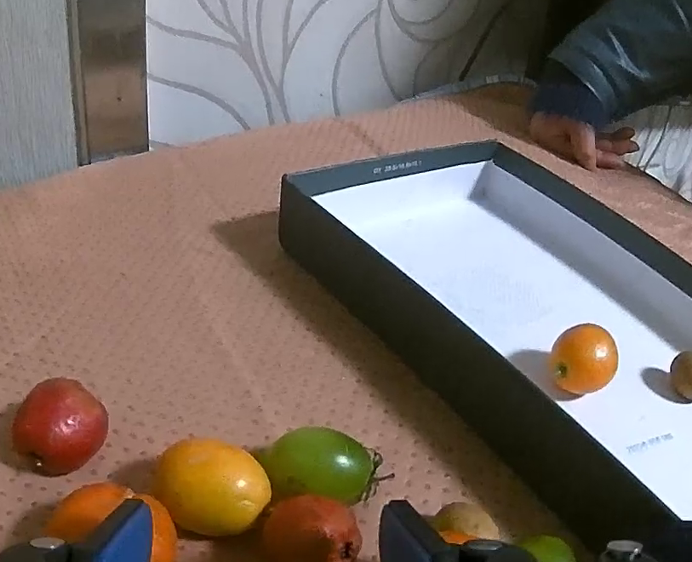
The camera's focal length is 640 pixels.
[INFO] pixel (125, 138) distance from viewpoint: 19.1 in.
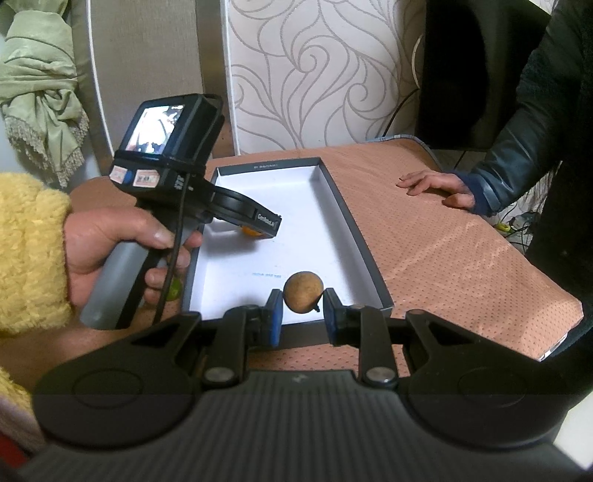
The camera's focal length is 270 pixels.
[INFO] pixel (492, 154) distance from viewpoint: 15.1 in.
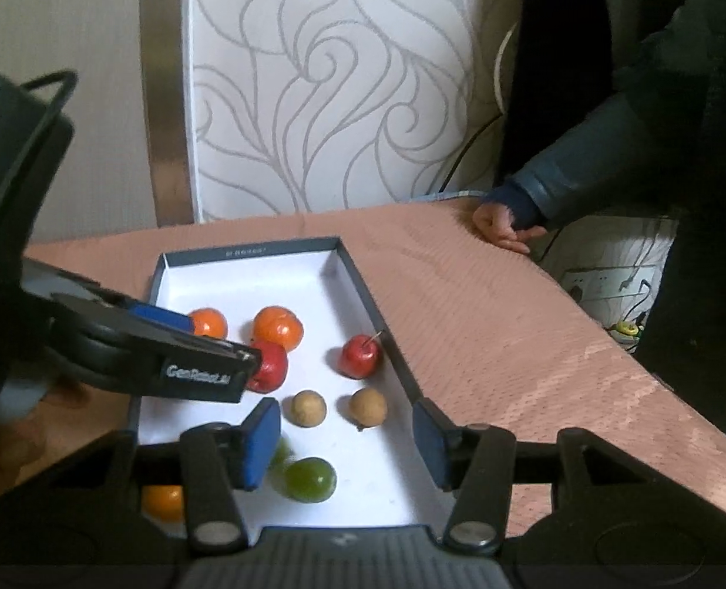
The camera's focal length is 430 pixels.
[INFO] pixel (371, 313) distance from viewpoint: 13.3 in.
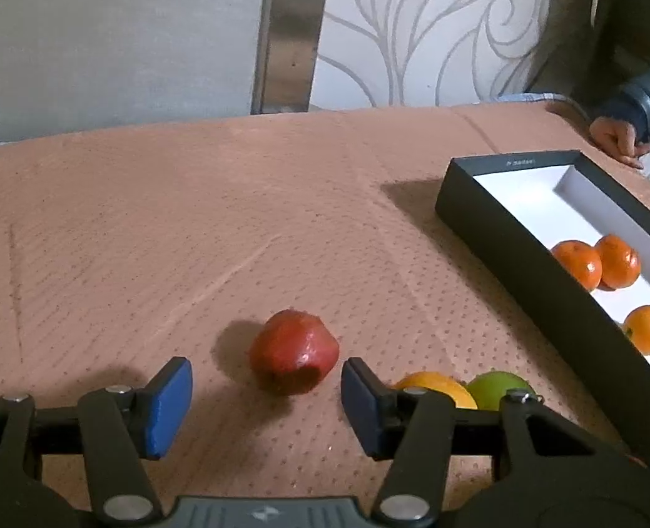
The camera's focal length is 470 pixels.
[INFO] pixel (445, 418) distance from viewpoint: 3.7 in.
